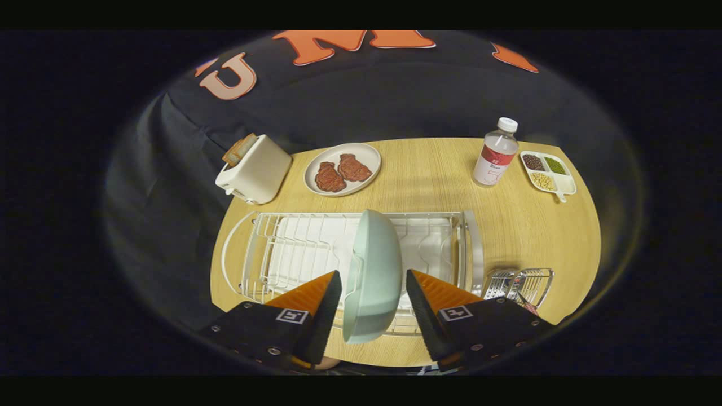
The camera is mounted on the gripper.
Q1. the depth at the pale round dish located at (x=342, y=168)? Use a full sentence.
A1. From where the picture was taken, the pale round dish located at (x=342, y=168) is about 41.5 cm away.

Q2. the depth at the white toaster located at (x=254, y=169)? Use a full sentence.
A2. From where the picture was taken, the white toaster located at (x=254, y=169) is about 37.6 cm away.

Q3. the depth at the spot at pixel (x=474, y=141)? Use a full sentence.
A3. From where the picture was taken, the spot at pixel (x=474, y=141) is about 36.8 cm away.

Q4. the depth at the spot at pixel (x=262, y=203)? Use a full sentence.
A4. From where the picture was taken, the spot at pixel (x=262, y=203) is about 44.1 cm away.

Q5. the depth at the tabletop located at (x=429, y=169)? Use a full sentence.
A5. From where the picture was taken, the tabletop located at (x=429, y=169) is about 36.5 cm away.

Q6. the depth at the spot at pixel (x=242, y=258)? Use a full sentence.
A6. From where the picture was taken, the spot at pixel (x=242, y=258) is about 39.3 cm away.

